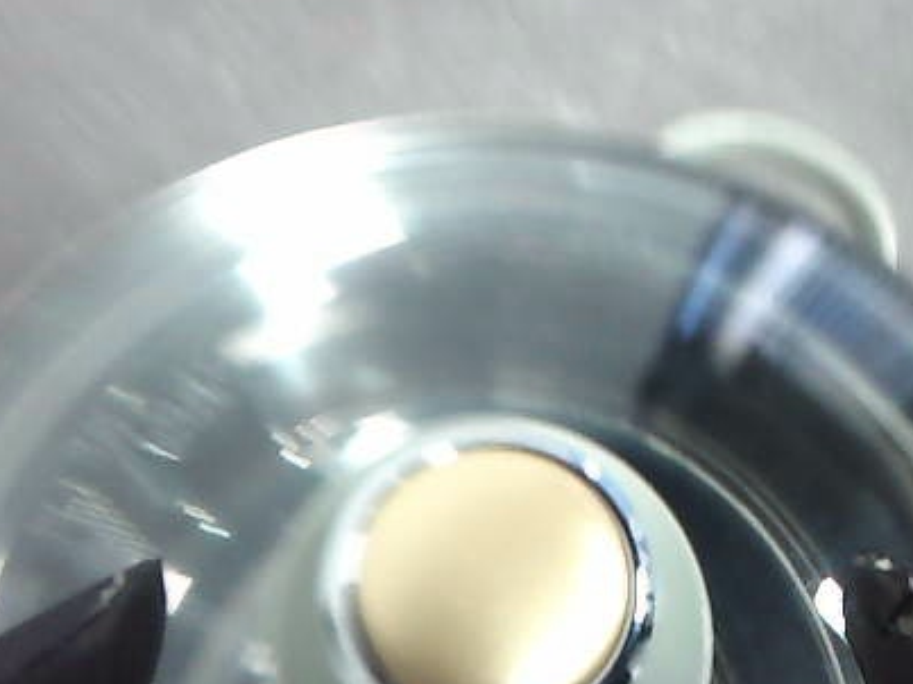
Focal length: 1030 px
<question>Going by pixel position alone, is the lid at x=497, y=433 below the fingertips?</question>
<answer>Nope.</answer>
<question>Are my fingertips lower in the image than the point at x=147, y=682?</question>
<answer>Nope.</answer>
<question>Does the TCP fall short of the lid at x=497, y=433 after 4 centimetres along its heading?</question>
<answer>Nope.</answer>
